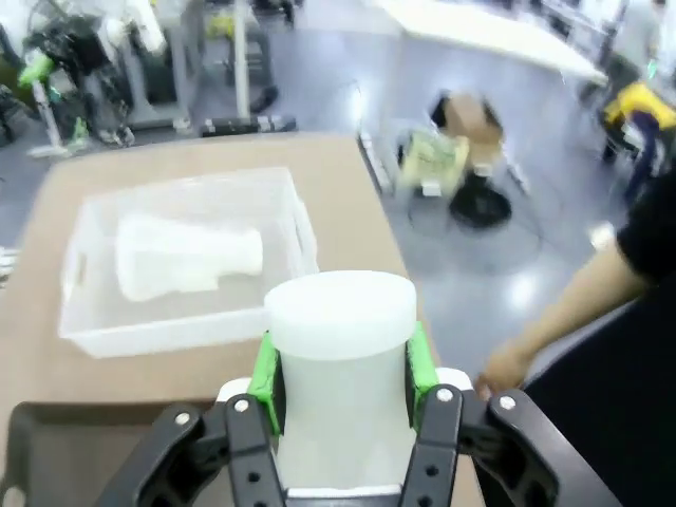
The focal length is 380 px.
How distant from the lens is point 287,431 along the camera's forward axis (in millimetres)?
133

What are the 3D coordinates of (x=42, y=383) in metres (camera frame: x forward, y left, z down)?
(0.345, 0.355, 0.143)

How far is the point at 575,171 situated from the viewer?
234.2 centimetres

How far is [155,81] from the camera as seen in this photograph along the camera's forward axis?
200.8 centimetres

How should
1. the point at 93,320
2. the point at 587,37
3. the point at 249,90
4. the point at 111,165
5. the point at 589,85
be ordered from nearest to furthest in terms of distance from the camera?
1. the point at 93,320
2. the point at 111,165
3. the point at 249,90
4. the point at 589,85
5. the point at 587,37

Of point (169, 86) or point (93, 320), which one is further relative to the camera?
point (169, 86)

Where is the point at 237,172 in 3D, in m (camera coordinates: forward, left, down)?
(0.602, 0.166, -0.150)

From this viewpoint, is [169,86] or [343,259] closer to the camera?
[343,259]

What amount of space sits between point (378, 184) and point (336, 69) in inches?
59.45

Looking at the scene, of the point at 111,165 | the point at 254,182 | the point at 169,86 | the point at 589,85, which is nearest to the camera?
the point at 254,182

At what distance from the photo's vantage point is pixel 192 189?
18.41 inches

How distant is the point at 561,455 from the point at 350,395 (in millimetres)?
71

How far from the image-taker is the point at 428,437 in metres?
0.088

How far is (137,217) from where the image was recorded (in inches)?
15.57

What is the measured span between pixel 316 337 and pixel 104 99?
8.397ft

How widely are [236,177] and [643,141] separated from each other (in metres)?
2.800

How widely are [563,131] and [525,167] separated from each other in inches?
37.22

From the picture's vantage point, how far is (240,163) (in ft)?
2.022

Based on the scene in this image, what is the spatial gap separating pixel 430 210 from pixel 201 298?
1592 mm

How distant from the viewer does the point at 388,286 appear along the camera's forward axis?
0.139 meters

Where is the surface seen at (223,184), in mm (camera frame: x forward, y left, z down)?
(476, 150, -104)

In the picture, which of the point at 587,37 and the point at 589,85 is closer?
the point at 589,85

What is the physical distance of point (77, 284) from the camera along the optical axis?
371 millimetres
